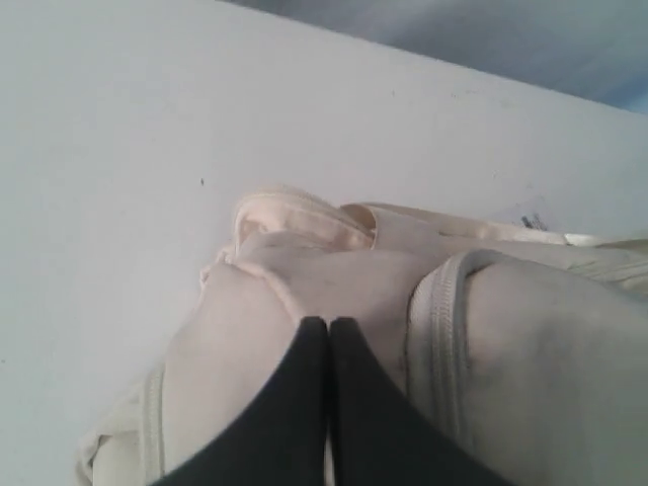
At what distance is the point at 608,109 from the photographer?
2.095ft

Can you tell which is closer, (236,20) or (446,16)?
(236,20)

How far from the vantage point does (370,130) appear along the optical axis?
0.452 meters

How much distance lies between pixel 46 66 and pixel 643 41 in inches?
24.98

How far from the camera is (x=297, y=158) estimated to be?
407 mm

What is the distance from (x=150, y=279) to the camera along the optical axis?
0.324 m

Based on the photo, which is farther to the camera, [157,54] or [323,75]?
[323,75]

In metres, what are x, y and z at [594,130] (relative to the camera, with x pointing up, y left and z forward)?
(0.109, -0.328, 0.606)

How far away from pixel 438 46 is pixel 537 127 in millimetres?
147

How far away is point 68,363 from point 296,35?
325 mm

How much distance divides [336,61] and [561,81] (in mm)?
369

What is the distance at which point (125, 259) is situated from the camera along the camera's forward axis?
0.324 metres

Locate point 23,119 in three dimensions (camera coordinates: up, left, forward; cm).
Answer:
(6.6, 19.5, 32.9)

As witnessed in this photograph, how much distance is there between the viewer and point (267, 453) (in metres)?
0.066

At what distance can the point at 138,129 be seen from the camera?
0.360 metres

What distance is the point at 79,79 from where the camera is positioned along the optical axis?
13.94 inches

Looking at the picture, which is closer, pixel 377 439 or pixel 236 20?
pixel 377 439

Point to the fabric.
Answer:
[253,334]
